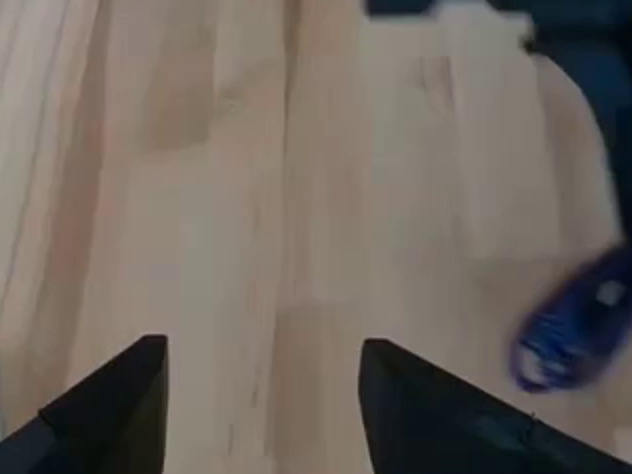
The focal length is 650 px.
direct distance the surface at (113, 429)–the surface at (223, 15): 400 mm.
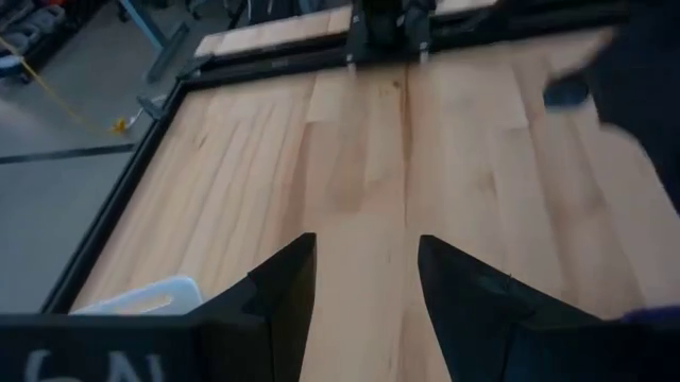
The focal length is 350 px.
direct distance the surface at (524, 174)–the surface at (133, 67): 3433 mm.
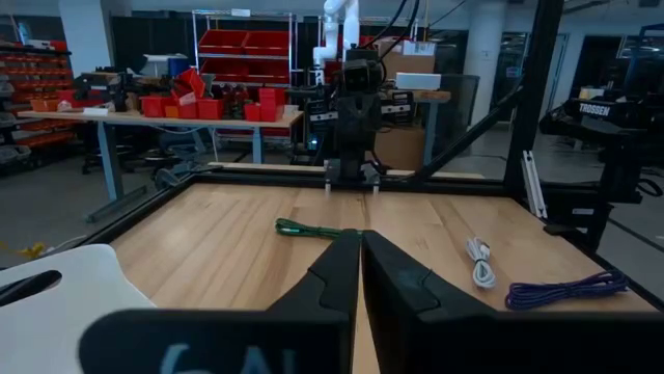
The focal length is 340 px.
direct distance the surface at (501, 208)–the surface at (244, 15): 4918 mm.
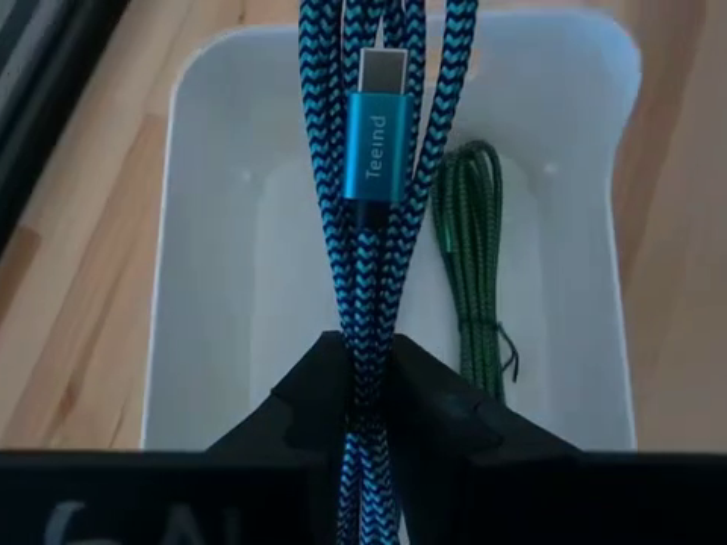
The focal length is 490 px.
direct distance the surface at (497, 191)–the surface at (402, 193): 132 mm.
